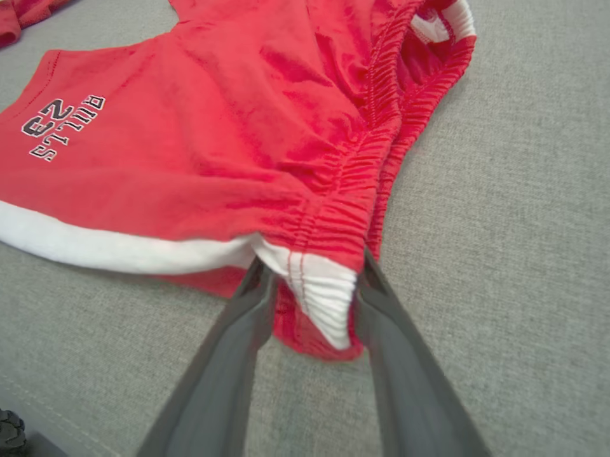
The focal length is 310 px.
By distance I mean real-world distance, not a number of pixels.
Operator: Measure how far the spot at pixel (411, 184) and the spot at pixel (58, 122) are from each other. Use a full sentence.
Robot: The distance of the spot at pixel (411, 184) from the spot at pixel (58, 122) is about 24.1 cm.
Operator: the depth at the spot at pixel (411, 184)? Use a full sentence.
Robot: In camera coordinates, the spot at pixel (411, 184) has a depth of 13.7 cm.
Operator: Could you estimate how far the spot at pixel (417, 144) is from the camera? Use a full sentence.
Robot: Seen from the camera, the spot at pixel (417, 144) lies at a depth of 15.3 cm.
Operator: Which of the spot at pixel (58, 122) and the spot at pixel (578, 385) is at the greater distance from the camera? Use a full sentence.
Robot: Checking the spot at pixel (58, 122) against the spot at pixel (578, 385), the farther from the camera turns out to be the spot at pixel (58, 122).
